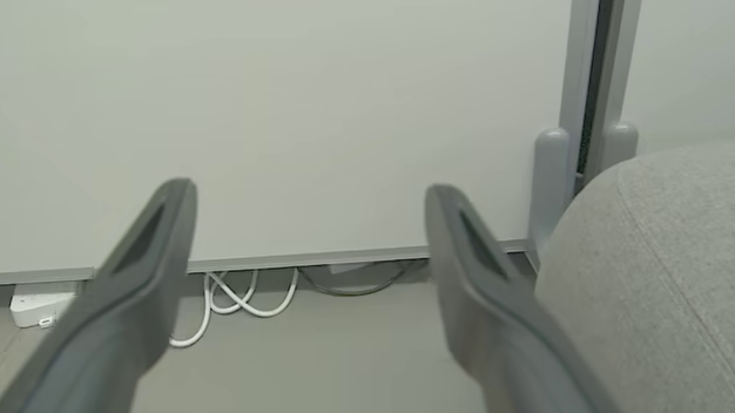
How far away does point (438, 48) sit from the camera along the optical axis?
2.090ft

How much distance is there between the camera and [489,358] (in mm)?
77

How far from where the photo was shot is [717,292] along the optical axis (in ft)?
1.034

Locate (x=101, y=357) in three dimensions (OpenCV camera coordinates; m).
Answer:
(-0.033, 0.019, 0.070)

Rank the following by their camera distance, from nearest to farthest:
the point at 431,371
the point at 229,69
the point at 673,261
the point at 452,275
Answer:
the point at 452,275, the point at 673,261, the point at 229,69, the point at 431,371

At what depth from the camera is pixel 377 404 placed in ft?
2.226

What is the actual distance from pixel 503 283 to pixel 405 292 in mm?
765

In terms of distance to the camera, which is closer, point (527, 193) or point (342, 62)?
point (342, 62)

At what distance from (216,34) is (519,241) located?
472 millimetres

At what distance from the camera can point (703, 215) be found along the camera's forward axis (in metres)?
0.364

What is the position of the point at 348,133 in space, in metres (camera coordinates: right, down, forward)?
(-0.024, -0.089, 0.688)

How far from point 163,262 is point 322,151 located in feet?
2.034

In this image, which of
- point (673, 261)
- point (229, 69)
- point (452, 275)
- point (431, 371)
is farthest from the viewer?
point (431, 371)

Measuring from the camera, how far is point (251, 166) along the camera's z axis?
2.311ft

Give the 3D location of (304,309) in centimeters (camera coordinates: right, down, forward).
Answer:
(-9.0, 14.4, 81.4)

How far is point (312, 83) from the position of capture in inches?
25.64

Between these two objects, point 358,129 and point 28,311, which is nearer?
point 358,129

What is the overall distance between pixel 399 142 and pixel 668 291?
0.406 m

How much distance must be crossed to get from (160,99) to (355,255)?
1.074 feet

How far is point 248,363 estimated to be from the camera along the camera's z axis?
735mm

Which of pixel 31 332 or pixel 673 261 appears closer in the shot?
pixel 673 261

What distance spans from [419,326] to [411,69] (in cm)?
34.0

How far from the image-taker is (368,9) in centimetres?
60.8
